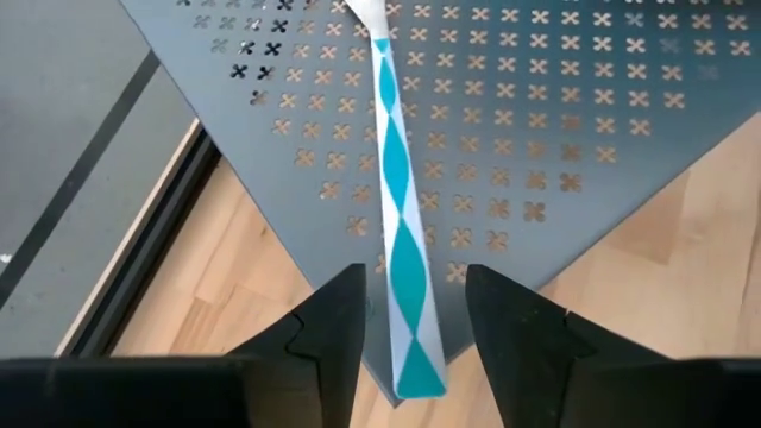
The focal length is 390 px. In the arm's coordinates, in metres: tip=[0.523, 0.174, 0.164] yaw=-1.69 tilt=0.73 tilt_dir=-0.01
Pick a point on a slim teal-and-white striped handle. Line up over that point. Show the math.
Slim teal-and-white striped handle: at (403, 239)
Going straight down, the gripper lands at: (419, 284)
Error right in the image ≈ -0.004 m
Error up in the image ≈ 0.014 m
Image right, in the arm's axes = (cos(yaw), sin(yaw)) = (cos(-1.69), sin(-1.69)) = (-0.119, -0.993)
Image up, in the arm's axes = (-sin(yaw), cos(yaw)) = (0.993, -0.119)
Move = error right × image right + error up × image up = -0.004 × (-0.119, -0.993) + 0.014 × (0.993, -0.119) = (0.014, 0.002) m
Goal = tip + move = (0.523, 0.174) + (0.014, 0.002) = (0.537, 0.176) m
Length of the move = √(0.014² + 0.002²) = 0.014 m
Lined up already (within 0.02 m)? 0.014 < 0.02, so yes
